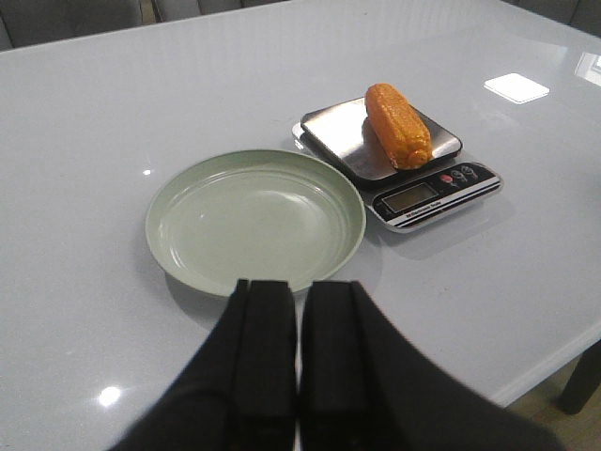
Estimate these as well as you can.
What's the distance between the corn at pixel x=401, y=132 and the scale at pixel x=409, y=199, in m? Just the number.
0.065
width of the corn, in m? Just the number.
0.044
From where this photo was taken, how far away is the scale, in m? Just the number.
0.443
